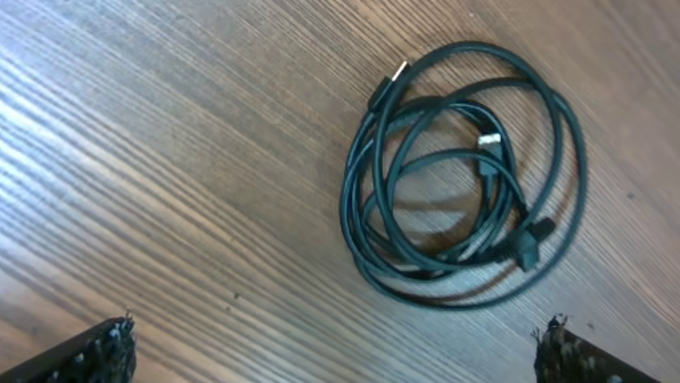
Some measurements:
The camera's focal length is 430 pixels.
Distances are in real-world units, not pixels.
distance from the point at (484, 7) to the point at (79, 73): 21.8 centimetres
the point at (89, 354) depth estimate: 7.9 centimetres
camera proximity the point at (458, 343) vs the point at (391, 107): the point at (391, 107)
